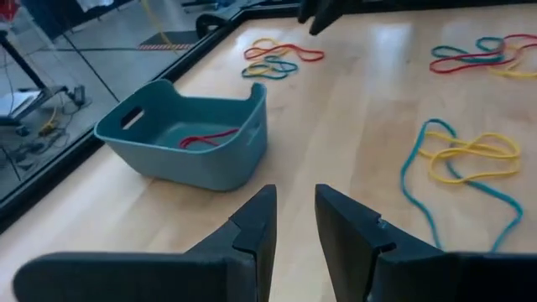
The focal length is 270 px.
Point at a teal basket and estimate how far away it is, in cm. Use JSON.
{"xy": [159, 117], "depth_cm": 31.7}
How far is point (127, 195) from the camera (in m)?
0.266
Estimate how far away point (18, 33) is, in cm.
300.3
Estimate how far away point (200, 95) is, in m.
0.390
